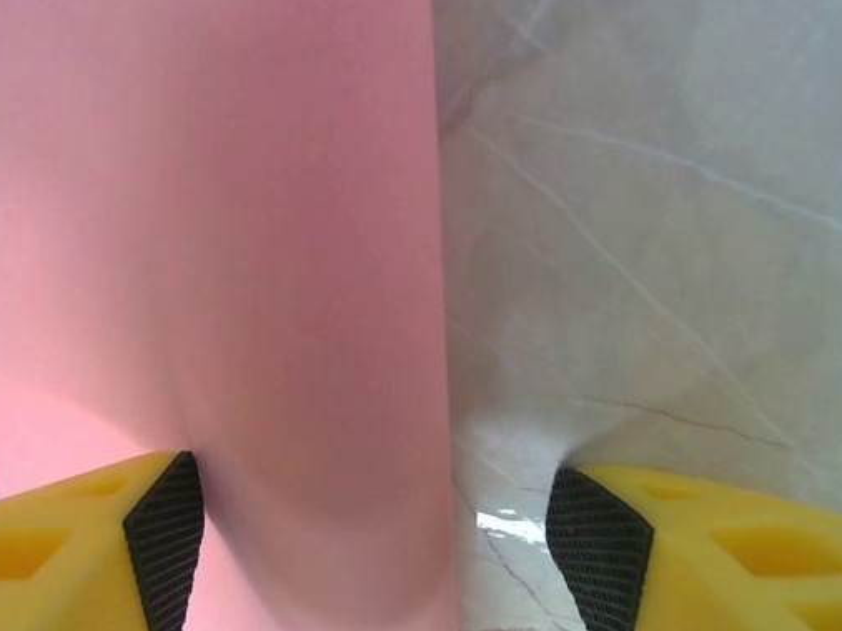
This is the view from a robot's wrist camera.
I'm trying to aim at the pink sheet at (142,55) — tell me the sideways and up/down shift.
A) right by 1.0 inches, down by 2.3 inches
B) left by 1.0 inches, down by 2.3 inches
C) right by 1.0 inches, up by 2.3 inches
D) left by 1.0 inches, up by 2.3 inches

D

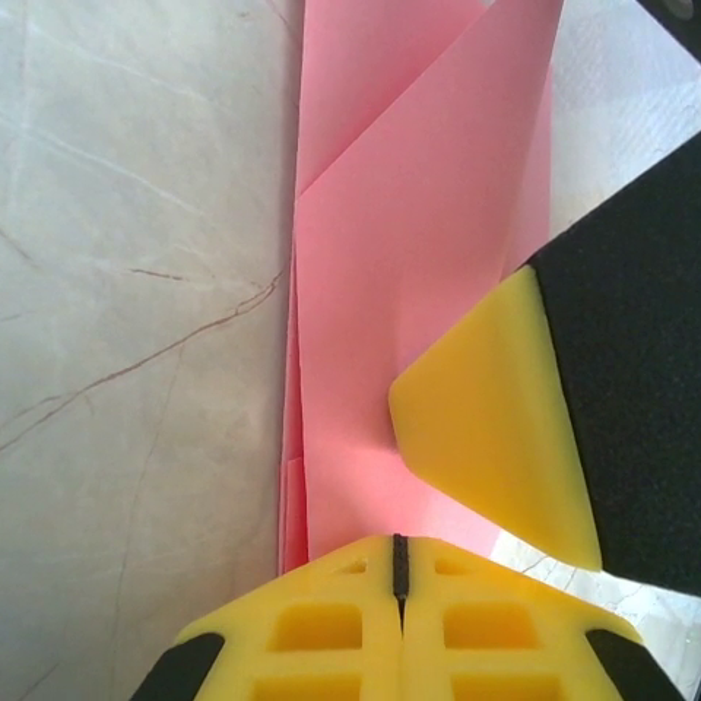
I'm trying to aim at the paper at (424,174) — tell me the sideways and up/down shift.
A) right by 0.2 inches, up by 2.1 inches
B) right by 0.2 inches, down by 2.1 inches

A

